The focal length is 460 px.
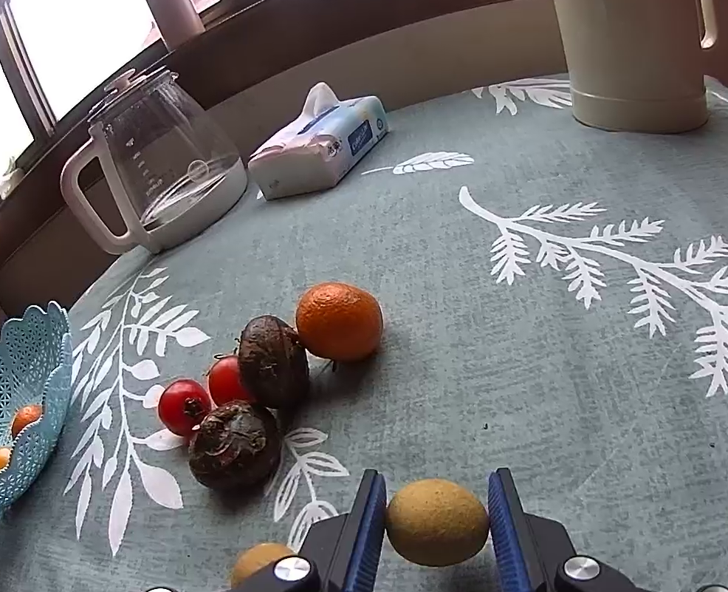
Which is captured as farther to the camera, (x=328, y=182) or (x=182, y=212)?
(x=182, y=212)

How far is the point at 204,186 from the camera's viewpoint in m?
0.478

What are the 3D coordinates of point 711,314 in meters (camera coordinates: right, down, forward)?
(0.140, 0.002, 0.146)

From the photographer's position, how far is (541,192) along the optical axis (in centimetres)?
26.0

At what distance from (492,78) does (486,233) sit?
418 mm

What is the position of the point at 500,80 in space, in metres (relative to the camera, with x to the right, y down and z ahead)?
(0.172, -0.301, 0.556)

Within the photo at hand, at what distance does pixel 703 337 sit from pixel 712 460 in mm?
56

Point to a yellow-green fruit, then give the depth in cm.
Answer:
[436, 524], 10.4 cm

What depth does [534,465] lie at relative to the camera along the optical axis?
133 millimetres

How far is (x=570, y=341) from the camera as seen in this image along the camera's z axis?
6.55 inches

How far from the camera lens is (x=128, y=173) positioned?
0.455 m

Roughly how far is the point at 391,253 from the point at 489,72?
42.3cm

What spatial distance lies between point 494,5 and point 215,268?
1.584ft

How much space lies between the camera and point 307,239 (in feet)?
1.065

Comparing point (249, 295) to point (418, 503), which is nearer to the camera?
point (418, 503)

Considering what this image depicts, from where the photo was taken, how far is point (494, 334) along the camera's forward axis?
187 mm

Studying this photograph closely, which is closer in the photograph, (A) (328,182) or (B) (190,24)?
(A) (328,182)

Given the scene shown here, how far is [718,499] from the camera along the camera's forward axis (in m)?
0.094
